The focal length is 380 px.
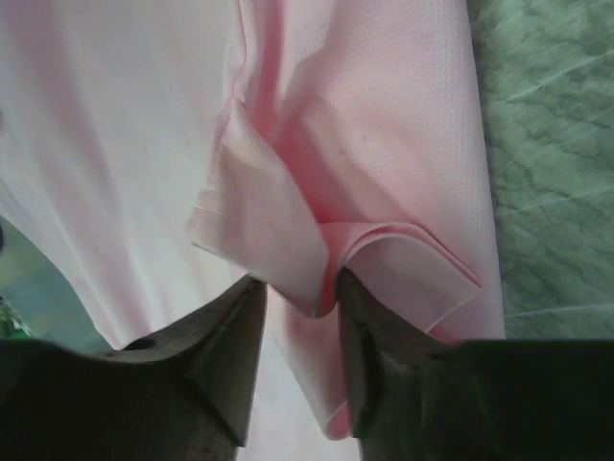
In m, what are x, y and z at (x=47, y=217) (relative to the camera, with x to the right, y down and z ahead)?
(-0.237, -0.010, 0.331)

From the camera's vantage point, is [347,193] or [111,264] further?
[111,264]

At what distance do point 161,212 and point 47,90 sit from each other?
0.393 feet

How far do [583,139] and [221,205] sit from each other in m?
0.108

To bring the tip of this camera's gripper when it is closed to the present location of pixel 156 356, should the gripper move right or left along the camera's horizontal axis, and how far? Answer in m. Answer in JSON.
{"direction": "left", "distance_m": 0.021}

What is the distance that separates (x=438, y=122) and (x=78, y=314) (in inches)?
18.98

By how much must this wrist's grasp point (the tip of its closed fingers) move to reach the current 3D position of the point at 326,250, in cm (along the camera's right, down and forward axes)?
(1.0, -1.1, -1.4)

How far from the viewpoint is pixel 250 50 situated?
124 mm

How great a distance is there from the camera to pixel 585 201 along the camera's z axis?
0.358 feet

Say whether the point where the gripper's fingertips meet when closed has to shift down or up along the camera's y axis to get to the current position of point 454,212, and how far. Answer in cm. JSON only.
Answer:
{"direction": "up", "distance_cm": 2.4}

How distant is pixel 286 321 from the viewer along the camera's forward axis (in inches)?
5.91

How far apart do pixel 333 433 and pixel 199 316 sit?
7.6cm

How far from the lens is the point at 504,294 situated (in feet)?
0.449

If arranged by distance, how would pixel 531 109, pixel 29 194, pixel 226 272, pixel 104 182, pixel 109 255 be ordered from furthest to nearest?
pixel 29 194 → pixel 109 255 → pixel 104 182 → pixel 226 272 → pixel 531 109

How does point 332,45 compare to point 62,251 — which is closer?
point 332,45

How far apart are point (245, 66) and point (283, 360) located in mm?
180

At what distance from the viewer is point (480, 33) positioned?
0.345 ft

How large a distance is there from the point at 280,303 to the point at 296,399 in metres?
0.134

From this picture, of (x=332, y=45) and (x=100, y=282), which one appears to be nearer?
(x=332, y=45)

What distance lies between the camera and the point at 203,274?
24.7cm

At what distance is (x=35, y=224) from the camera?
35.5 centimetres

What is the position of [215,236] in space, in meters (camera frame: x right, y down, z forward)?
(-0.032, 0.003, 0.123)

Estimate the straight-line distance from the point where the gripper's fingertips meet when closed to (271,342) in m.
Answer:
0.108

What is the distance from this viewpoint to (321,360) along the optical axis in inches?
5.47

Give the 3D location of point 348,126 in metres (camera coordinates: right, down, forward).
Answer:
(0.012, -0.036, 0.132)

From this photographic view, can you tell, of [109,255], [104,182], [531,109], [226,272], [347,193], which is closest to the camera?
[531,109]

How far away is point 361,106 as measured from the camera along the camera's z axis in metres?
0.125
